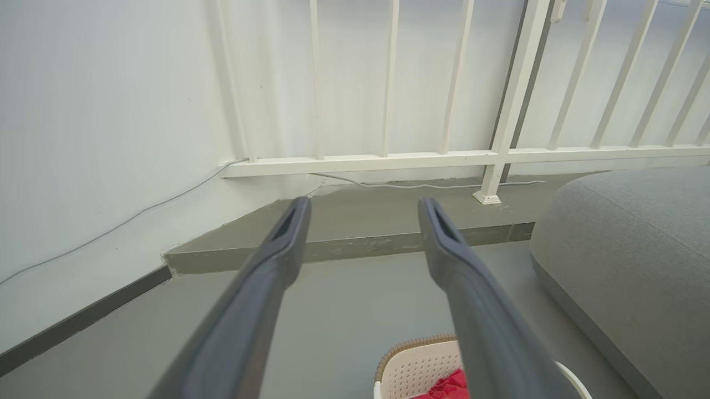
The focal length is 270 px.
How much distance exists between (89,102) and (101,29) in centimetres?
13.4

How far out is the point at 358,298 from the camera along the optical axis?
0.674 metres

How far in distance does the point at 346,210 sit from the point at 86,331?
0.705 m

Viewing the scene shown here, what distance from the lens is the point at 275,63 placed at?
775 millimetres

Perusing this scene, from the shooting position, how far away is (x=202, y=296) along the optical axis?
670 mm

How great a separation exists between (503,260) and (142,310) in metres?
0.963

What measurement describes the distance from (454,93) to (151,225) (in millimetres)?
856

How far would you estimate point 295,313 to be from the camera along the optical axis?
63.6 cm

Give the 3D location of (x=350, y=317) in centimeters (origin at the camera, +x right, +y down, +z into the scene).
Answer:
(-0.7, 29.4, 62.7)

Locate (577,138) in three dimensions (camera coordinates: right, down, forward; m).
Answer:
(0.836, -0.194, 0.984)

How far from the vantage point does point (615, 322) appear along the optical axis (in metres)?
0.459

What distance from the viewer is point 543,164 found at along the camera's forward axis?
3.723 ft

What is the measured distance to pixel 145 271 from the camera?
2.192 ft

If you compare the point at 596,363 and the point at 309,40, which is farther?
the point at 309,40

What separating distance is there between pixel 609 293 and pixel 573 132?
726mm

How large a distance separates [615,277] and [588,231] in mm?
95

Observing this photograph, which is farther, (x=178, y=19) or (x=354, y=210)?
(x=354, y=210)

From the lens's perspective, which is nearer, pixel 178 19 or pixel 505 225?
pixel 178 19

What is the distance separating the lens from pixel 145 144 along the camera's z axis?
57.9 centimetres

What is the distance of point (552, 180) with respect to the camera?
3.628 ft

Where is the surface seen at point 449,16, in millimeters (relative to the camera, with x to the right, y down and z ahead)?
(317, -574, 875)
